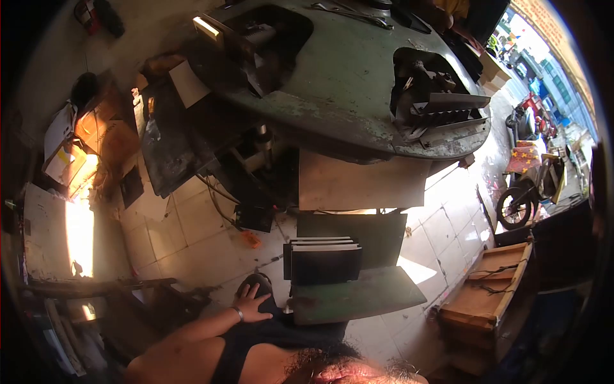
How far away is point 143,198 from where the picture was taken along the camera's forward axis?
1037 mm

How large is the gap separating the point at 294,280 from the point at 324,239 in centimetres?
18.0

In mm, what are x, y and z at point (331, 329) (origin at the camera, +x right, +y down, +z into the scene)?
(92, 427, 508)

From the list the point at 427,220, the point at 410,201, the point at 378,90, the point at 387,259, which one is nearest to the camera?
the point at 378,90

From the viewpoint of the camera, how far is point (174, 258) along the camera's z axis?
0.99 metres

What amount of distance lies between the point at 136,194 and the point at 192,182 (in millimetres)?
486

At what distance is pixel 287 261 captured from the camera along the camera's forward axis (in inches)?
25.30

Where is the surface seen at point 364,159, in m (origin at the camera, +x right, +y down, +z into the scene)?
(0.124, -0.065, 0.378)

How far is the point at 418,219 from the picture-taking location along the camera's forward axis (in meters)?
1.16

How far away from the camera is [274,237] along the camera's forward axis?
1.11 m

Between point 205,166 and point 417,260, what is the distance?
1.28 m

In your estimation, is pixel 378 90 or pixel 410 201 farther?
pixel 410 201

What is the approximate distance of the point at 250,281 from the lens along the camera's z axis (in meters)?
0.66

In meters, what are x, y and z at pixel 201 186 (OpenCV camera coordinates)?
(-0.627, -0.036, 1.133)

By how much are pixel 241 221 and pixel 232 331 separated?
0.69 m

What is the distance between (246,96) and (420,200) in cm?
62.6

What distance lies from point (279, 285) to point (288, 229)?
1.100ft

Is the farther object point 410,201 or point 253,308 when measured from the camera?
point 410,201

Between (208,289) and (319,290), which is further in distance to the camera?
(208,289)

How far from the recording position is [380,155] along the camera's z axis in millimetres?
363

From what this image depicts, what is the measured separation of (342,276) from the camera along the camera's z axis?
2.126 ft

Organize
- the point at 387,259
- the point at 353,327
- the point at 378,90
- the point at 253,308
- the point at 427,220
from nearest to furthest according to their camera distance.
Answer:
the point at 378,90 < the point at 253,308 < the point at 387,259 < the point at 353,327 < the point at 427,220

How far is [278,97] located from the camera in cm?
34.5
